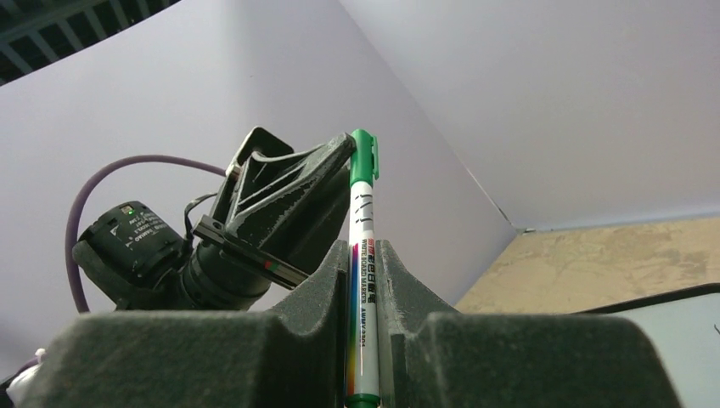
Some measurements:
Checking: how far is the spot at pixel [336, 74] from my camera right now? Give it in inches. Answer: 34.0 inches
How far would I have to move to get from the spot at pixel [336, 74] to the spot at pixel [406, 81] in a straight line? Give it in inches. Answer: 6.7 inches
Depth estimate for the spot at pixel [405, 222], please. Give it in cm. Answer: 86.8 centimeters
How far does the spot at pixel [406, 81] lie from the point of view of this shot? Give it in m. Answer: 0.897 meters
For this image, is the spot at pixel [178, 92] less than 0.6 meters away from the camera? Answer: nope
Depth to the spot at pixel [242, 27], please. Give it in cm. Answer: 80.4 centimeters
